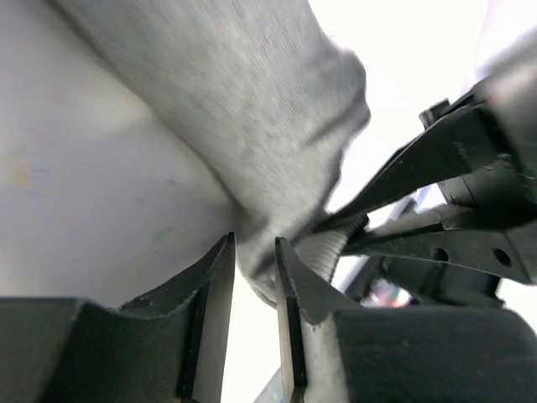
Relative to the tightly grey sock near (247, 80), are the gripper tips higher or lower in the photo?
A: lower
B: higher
A: lower
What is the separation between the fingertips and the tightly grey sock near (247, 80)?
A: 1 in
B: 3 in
B: 3 in
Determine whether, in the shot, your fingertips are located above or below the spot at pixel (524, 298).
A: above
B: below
A: above
